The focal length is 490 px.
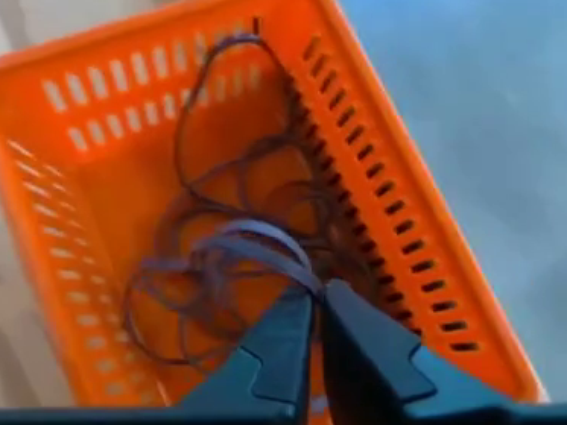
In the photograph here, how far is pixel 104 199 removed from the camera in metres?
0.182

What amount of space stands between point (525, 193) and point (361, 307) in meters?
1.261

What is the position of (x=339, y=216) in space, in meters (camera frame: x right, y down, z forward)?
(0.021, 0.001, 0.189)

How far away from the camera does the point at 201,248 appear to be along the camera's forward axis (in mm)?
178

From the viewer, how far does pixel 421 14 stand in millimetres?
1296

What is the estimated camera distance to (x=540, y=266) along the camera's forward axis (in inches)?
46.00

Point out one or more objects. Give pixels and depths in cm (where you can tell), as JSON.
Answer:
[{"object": "orange basket", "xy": [158, 128], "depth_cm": 18.5}, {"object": "brown rubber band", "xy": [234, 255]}]

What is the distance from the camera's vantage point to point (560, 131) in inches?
50.06

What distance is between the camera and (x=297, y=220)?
190mm

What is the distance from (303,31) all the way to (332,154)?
0.045 meters

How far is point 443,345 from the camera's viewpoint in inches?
6.34

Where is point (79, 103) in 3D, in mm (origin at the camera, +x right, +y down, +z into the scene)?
(-66, -35, 157)

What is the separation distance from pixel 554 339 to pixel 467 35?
784 millimetres

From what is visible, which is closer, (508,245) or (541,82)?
(508,245)

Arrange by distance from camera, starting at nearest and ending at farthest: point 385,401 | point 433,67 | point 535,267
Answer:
point 385,401 → point 535,267 → point 433,67

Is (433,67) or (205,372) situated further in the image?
(433,67)

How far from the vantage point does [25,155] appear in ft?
0.463

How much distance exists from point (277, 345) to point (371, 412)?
0.052 ft
